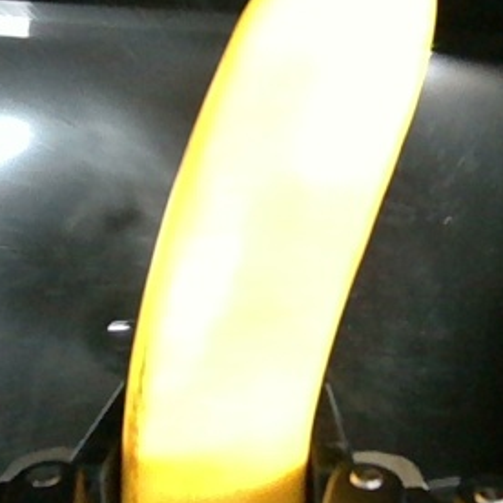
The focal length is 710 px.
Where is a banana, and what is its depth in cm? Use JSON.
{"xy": [281, 281], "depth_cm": 12.1}
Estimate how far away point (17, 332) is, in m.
0.243
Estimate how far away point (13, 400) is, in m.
0.245
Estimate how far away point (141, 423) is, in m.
0.123
